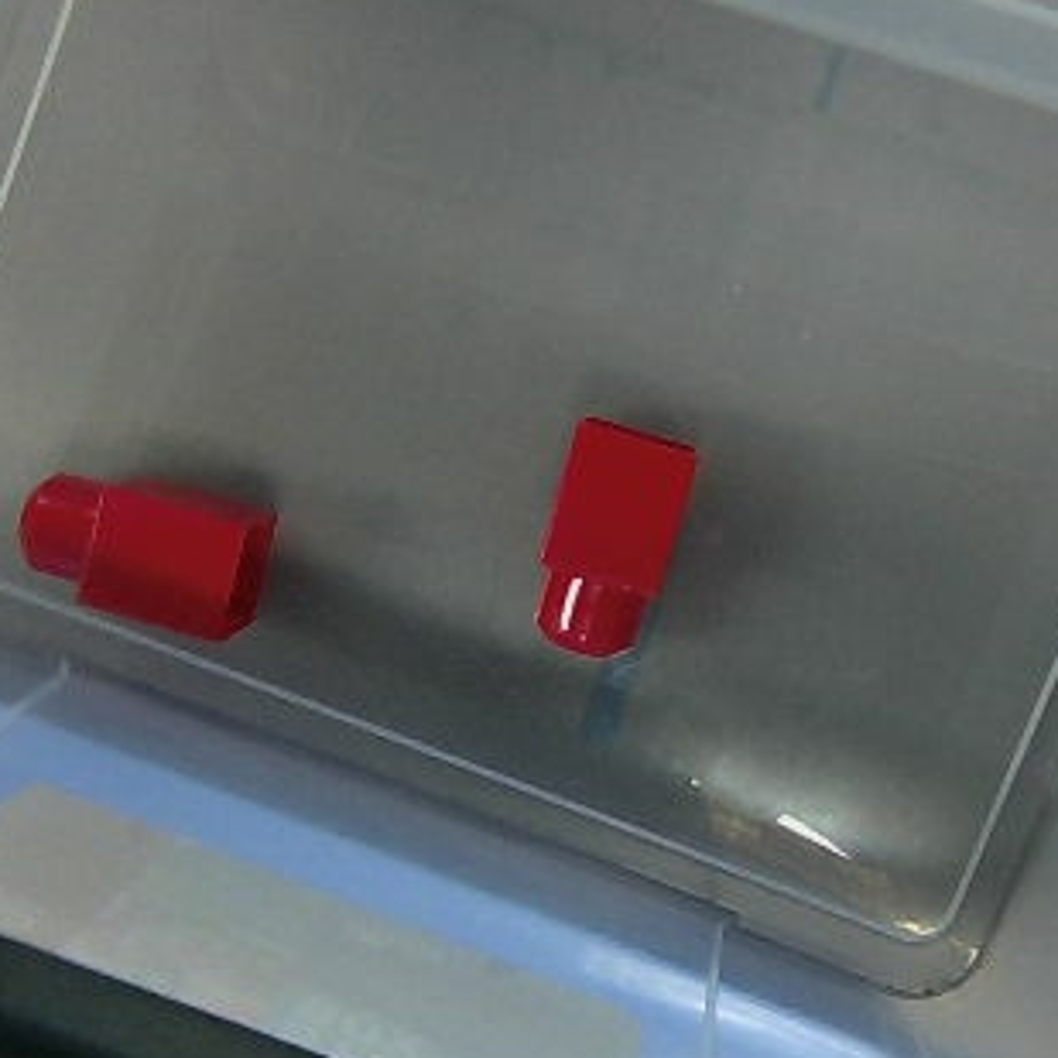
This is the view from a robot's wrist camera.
Q: How wide is the red block at (166, 556), so I know how far to open the claw?
A) 0.020 metres B) 0.033 metres C) 0.056 metres
A: B)
Q: Figure out the length of the red block at (166, 556).
A) 0.032 metres B) 0.110 metres C) 0.060 metres
A: C)
Q: So how far away from us is the red block at (166, 556) in this picture?
A) 0.388 metres B) 0.670 metres C) 1.155 metres D) 1.992 metres
A: A)
